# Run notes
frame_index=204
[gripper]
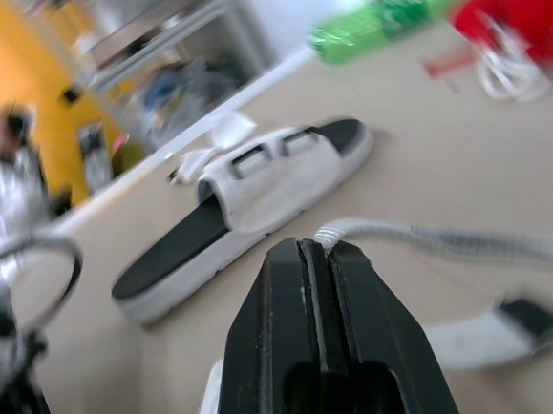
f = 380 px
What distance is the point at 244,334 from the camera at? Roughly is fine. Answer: Somewhere near 6 centimeters.
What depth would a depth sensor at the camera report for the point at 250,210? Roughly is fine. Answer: It's roughly 30 centimeters from the lens.
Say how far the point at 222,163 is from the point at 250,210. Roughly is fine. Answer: Straight line: 4 centimeters.
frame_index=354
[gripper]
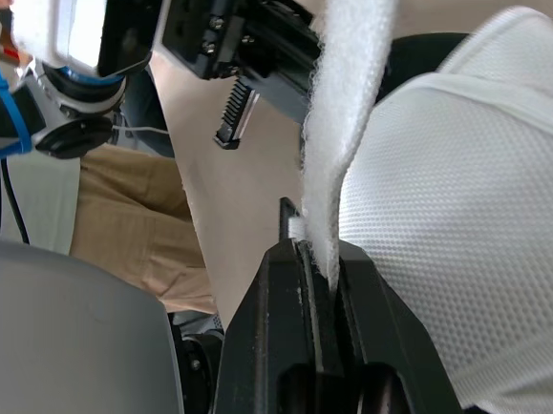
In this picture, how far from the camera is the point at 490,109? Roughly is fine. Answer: 10 centimeters or so.
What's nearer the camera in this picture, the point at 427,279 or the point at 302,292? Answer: The point at 302,292 is closer to the camera.
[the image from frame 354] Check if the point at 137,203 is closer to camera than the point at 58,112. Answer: No
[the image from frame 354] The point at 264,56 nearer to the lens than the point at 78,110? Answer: Yes
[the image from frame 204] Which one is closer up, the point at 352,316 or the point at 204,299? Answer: The point at 352,316, it seems.
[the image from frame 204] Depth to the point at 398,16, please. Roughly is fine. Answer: That's 48 centimeters.
